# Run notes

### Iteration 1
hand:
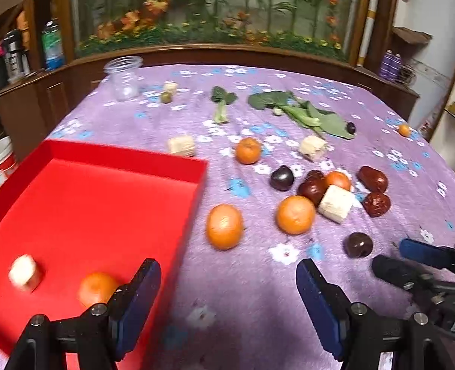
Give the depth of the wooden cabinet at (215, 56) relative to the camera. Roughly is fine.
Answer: 1162 millimetres
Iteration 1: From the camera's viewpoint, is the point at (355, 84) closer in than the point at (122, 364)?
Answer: no

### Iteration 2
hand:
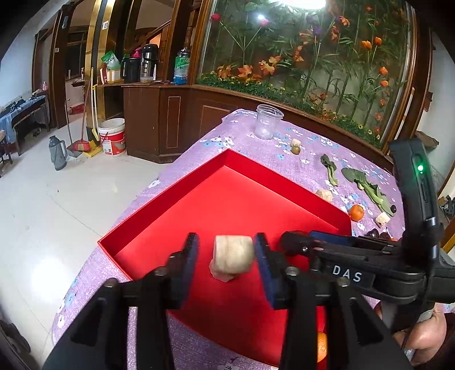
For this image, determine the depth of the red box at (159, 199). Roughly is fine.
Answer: 176 millimetres
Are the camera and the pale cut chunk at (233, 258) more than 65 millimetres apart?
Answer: yes

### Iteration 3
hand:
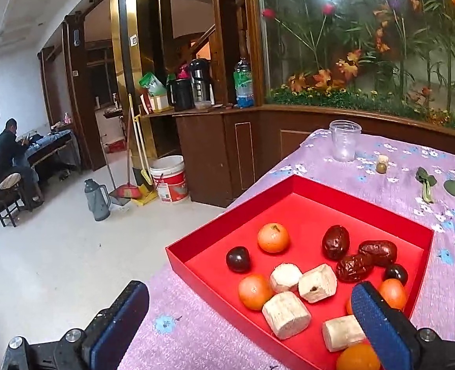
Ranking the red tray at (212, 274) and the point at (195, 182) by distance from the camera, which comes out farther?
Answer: the point at (195, 182)
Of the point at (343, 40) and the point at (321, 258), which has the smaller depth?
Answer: the point at (321, 258)
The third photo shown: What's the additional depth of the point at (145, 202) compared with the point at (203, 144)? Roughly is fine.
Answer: 411 millimetres
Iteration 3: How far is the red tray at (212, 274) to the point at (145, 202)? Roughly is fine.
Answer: 1980 millimetres
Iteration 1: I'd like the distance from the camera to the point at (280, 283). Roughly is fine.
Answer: 174 millimetres
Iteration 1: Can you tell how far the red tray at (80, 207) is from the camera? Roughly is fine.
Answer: 207 millimetres
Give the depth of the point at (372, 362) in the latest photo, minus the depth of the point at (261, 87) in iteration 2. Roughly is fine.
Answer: -1048 millimetres
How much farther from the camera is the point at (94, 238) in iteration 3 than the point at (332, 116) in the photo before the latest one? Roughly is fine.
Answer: 589 millimetres
